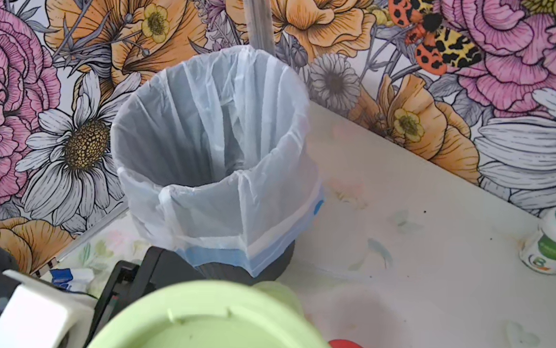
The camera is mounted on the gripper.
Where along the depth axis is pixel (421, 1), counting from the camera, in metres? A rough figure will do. 0.56
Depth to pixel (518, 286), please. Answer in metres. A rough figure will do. 0.54
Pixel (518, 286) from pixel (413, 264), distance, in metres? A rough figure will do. 0.12
